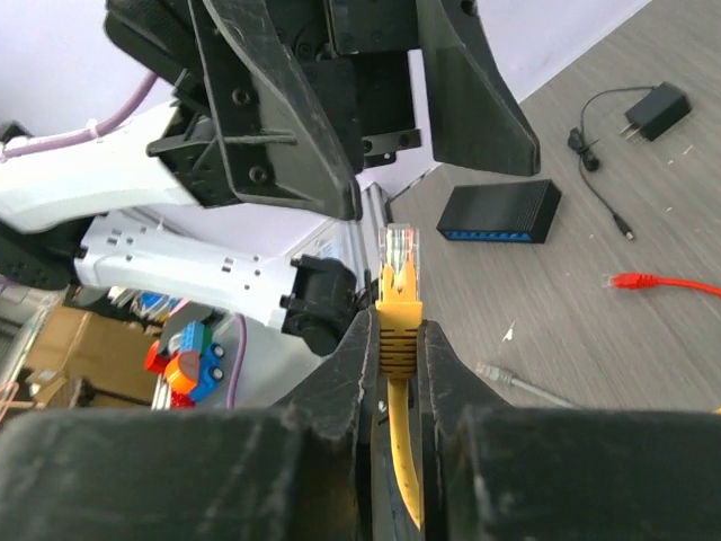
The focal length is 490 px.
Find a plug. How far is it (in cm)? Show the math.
Location: (662, 107)
Edge pixels: (645, 97), (669, 128)
Apparent size = √((669 − 645)² + (128 − 97)²) = 39 px
Actual size ≈ 4.0 cm
Distance from the camera = focal length × actual size ÷ apparent size = 490 × 4.0 ÷ 39 = 50.3 cm
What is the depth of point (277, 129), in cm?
17.4
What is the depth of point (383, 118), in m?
0.23
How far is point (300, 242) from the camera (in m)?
0.86
